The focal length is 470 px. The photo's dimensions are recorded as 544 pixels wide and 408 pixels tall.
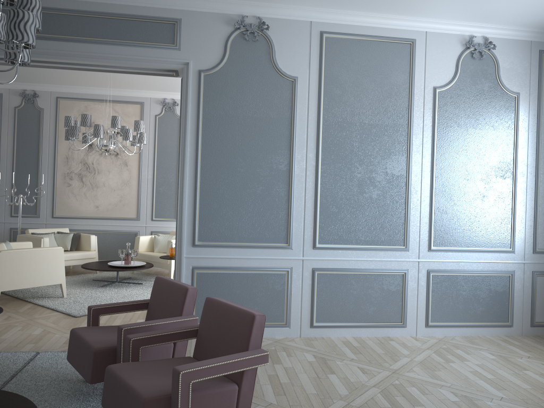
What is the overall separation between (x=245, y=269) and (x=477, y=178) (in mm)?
2205

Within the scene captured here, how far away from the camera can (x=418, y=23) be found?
408 centimetres

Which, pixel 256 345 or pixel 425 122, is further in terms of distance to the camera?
pixel 425 122

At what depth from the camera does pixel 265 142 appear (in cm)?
391

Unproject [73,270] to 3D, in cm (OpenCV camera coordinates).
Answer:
(-293, 110, 694)

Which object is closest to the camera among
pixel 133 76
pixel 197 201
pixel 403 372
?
pixel 403 372

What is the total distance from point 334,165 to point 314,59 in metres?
0.91

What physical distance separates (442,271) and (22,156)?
20.1 ft

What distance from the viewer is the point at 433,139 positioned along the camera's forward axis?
13.5 ft

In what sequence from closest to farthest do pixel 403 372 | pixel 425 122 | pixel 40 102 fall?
pixel 403 372, pixel 425 122, pixel 40 102

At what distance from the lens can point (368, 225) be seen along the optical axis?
4037mm

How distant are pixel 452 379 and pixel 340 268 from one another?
4.03 feet

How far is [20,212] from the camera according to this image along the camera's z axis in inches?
259

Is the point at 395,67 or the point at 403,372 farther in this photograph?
the point at 395,67

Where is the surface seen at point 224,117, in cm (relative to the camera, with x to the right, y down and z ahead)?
(-39, -64, 387)

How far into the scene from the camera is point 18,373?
2954 mm

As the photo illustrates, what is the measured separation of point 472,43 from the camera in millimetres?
4138

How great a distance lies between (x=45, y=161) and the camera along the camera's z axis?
7116mm

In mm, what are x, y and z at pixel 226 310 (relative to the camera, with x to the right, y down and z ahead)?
(-226, 564, 2317)

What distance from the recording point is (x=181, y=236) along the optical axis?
3828 mm

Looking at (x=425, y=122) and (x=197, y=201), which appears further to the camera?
(x=425, y=122)

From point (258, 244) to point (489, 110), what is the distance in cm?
237

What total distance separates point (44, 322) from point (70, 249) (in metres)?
2.61
